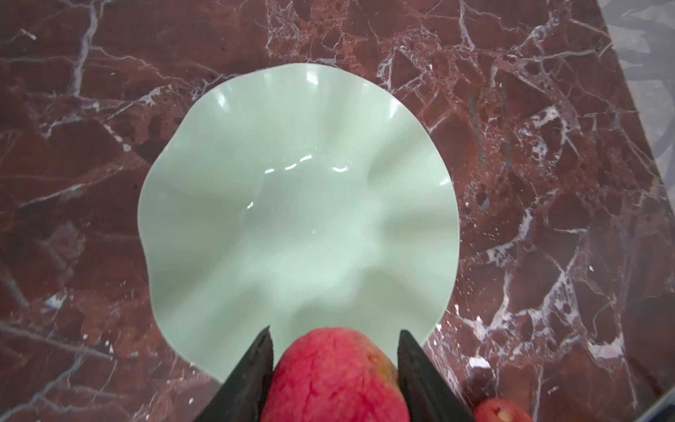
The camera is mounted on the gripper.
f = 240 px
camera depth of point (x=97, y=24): 0.205 m
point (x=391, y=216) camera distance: 0.224 m
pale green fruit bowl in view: Yes
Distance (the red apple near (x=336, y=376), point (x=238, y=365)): 0.031 m
